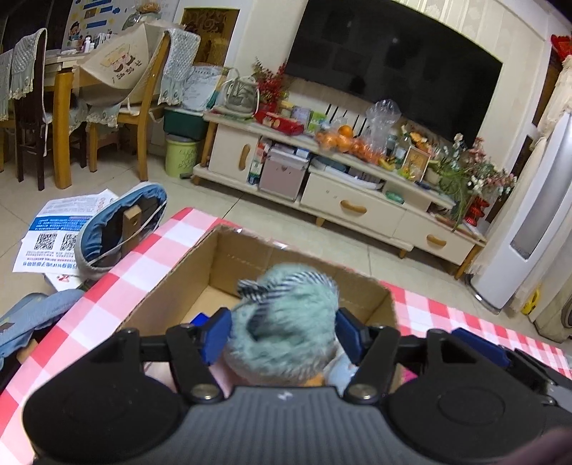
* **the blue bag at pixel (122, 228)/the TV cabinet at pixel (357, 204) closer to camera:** blue bag
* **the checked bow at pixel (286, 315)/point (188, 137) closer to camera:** checked bow at pixel (286, 315)
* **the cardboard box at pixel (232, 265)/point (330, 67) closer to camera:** cardboard box at pixel (232, 265)
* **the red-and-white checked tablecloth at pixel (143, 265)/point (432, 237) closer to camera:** red-and-white checked tablecloth at pixel (143, 265)
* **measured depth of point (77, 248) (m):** 0.337
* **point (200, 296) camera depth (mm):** 312
